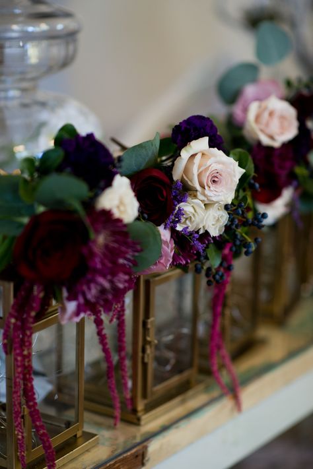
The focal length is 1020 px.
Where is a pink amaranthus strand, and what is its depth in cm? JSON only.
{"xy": [217, 334], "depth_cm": 101.1}
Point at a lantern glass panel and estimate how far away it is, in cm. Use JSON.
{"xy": [173, 328], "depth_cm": 102.5}
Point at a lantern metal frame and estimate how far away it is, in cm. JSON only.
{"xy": [144, 356], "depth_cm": 95.3}
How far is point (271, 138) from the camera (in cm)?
104.6
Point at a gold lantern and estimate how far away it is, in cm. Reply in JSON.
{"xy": [154, 346], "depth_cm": 96.6}
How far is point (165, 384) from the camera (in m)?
1.001
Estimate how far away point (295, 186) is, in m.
1.102
